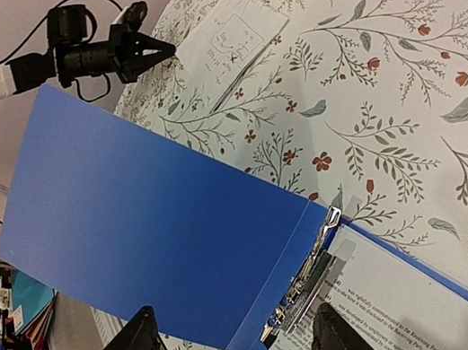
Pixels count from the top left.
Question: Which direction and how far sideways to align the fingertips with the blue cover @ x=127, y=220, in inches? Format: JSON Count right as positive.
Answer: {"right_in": -3.0}

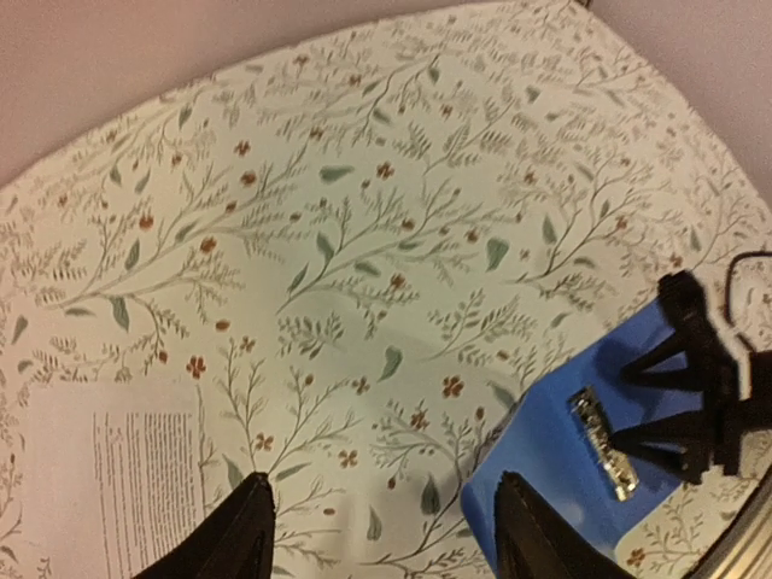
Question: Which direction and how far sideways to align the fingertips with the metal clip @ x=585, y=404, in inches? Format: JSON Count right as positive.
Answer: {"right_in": 6.3}

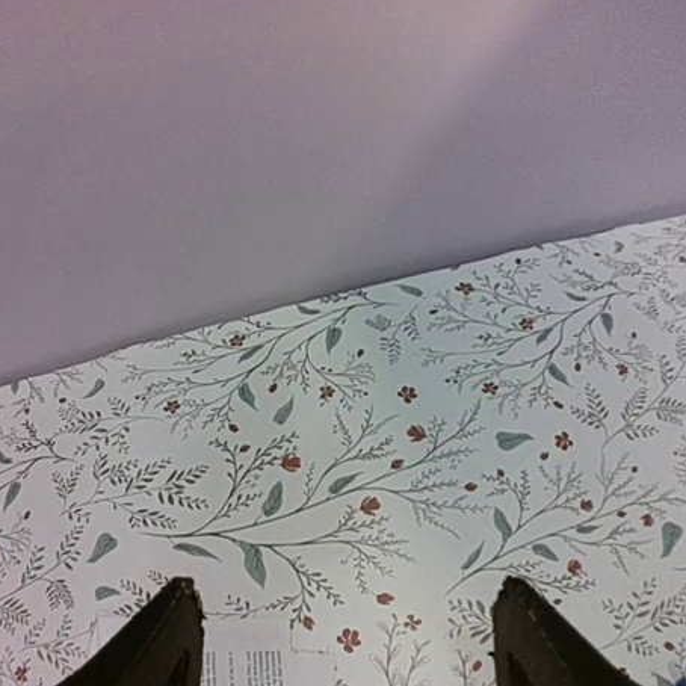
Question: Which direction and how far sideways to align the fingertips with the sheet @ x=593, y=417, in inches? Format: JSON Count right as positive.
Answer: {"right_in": 8.6}

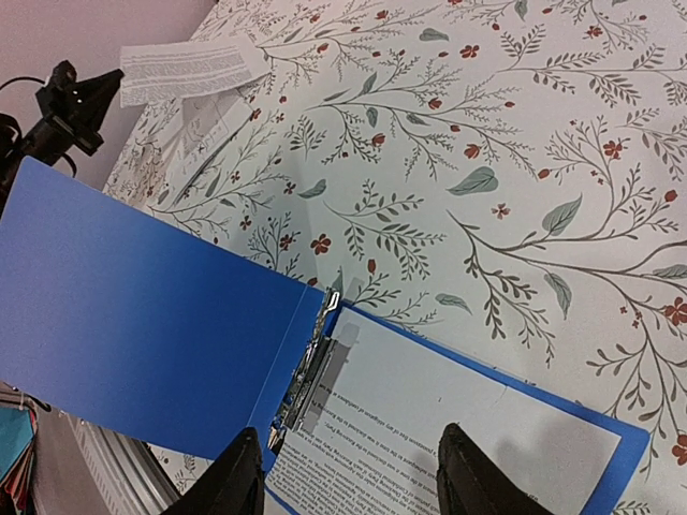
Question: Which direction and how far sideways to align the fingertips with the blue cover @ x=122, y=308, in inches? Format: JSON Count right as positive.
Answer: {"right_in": -5.8}

